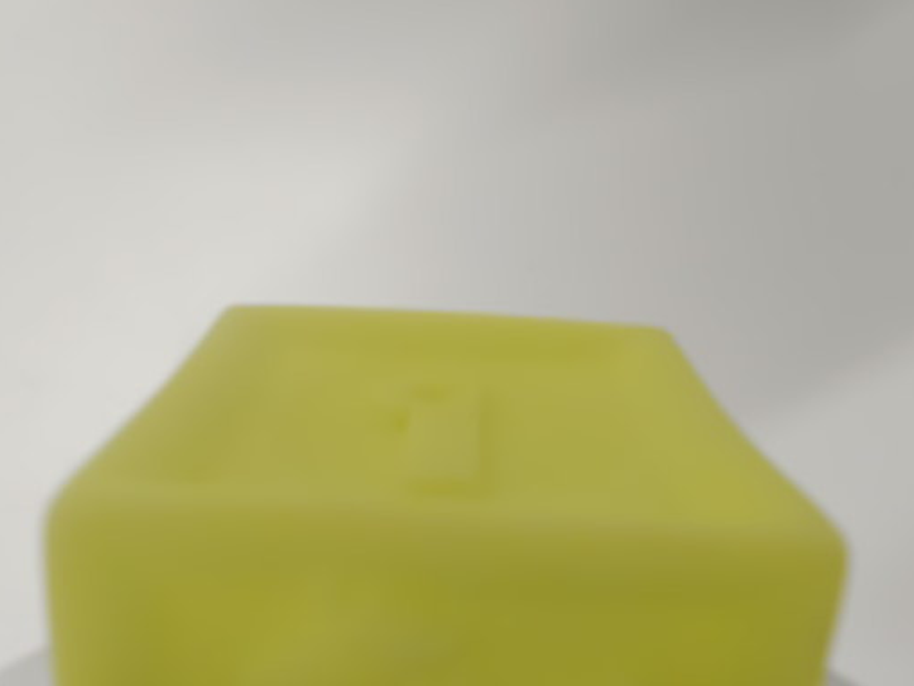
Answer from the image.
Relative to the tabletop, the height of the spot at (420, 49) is 0.0 centimetres.
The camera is 28.1 centimetres above the tabletop.
